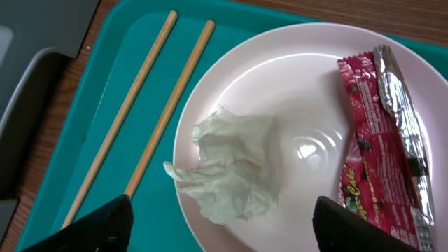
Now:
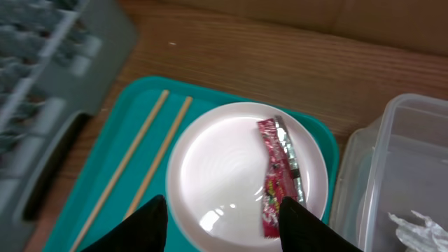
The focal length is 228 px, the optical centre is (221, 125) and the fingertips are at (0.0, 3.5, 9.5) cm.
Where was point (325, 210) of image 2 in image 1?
out of view
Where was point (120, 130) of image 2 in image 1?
[107, 79]
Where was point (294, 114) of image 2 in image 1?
[408, 45]
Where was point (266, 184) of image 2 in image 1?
[345, 175]
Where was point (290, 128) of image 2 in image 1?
[406, 72]
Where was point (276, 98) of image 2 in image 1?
[365, 18]
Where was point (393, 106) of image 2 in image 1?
out of view
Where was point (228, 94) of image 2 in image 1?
[278, 12]
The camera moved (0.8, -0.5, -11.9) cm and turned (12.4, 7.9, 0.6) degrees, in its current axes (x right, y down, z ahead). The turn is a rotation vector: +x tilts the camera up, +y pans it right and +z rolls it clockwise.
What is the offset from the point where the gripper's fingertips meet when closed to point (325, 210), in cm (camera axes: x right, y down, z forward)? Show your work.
In image 1: out of view, so can't triangulate
Estimated depth ~ 24.5 cm
Right of the camera = (x - centre x) * depth / focal length = (325 - 221) * 24.5 / 228 = 11.2 cm
Down from the camera = (y - centre y) * depth / focal length = (210 - 125) * 24.5 / 228 = 9.1 cm
Offset = (right, down, depth) - fingertips = (11.2, 9.1, 24.5) - (0.0, 3.5, 9.5) = (11.2, 5.6, 15.0) cm
Between the fingers? no
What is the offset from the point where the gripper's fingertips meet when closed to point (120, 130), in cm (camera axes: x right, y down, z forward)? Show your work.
In image 1: (107, 79)
Lens distortion: small
Without the rotation = (107, 79) rotated by (-12.4, -7.9, -0.6) degrees = (67, 129)
Parallax in x = 67 - 120 = -53 px
Pixels from centre = 67 - 221 = -154 px
Depth = (focal length * move right - pixels from centre * move ahead) / parallax = (228 * 0.8 - (-154) * (-11.9)) / (-53) = (182.4 - 1832.6) / (-53) = -1650.2 / (-53) = 31.1 cm
Right of the camera ~ -14.0 cm
Down from the camera ~ 0.7 cm
Offset = (right, down, depth) - fingertips = (-14.0, 0.7, 31.1) - (0.0, 3.5, 9.5) = (-14.0, -2.8, 21.6) cm
Between the fingers? no
